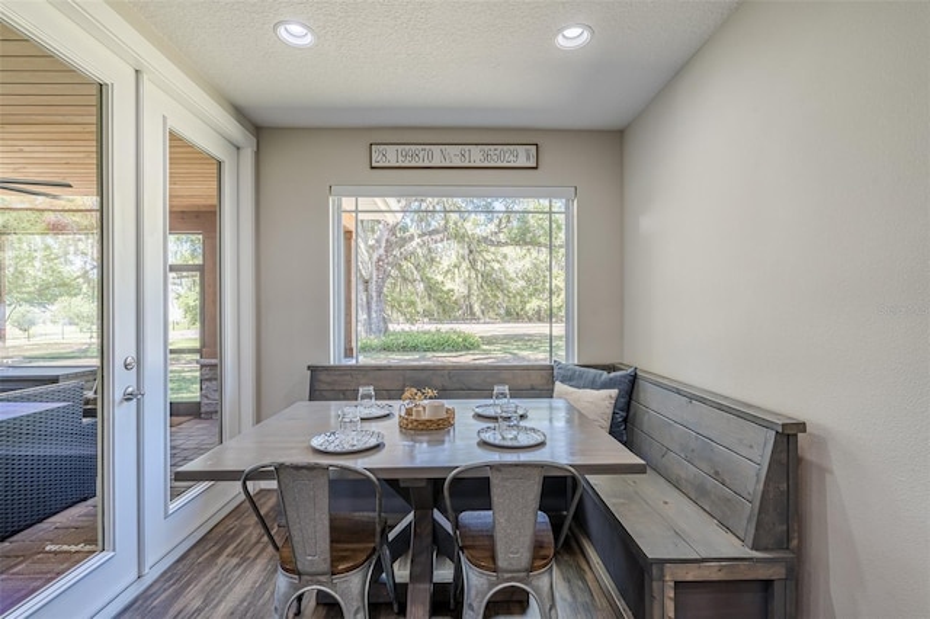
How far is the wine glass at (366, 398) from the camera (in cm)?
210.1
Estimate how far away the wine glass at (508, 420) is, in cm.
187.8
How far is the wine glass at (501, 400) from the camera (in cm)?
199.0
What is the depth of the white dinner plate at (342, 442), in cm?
166.1
